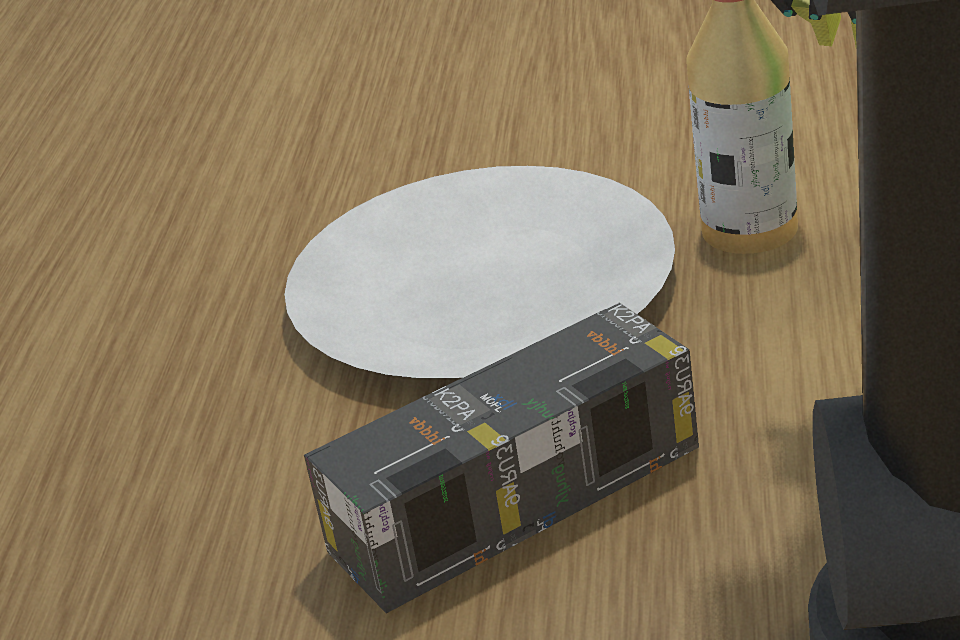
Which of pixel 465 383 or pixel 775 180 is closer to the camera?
pixel 465 383

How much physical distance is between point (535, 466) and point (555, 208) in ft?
1.105

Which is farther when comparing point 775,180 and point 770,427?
point 775,180

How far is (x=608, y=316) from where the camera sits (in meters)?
1.091

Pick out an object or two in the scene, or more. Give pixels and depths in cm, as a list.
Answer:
- box [503,454]: 100.9 cm

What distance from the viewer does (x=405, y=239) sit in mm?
1322

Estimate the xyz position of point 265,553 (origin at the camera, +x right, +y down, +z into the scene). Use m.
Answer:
(-0.121, 0.131, 1.068)

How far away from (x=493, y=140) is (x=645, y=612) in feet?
1.792

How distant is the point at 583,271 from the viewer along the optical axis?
1260mm

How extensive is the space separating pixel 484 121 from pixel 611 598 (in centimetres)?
56.4

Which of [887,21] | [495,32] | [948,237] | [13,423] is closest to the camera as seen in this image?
[887,21]

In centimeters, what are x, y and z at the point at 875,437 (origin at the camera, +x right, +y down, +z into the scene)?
(17.3, 5.1, 83.0)

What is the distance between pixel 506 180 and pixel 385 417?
35.5 centimetres

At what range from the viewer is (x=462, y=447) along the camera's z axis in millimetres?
1007

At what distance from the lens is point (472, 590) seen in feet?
3.337

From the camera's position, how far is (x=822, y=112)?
1.405m

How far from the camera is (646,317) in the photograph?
121.2 centimetres

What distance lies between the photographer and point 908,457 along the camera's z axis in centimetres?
81.5
